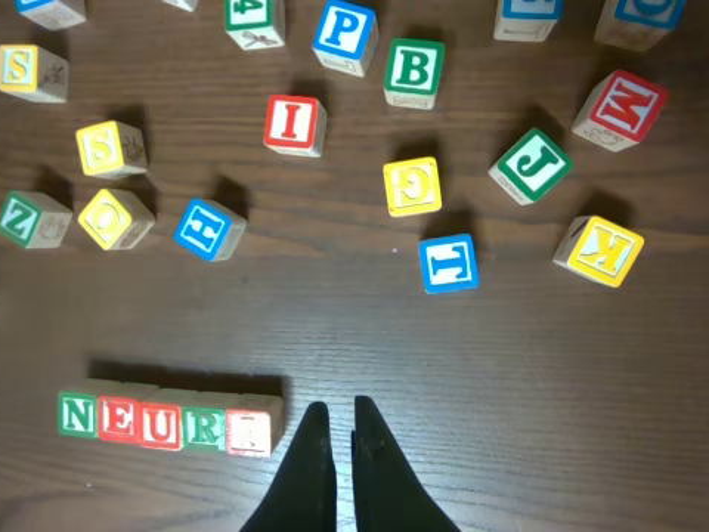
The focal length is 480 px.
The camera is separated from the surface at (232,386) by 330 mm.
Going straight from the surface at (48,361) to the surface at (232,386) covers 148 mm.
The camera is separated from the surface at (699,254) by 287 mm.
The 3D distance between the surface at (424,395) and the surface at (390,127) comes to 173 mm.
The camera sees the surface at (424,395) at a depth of 313 mm.
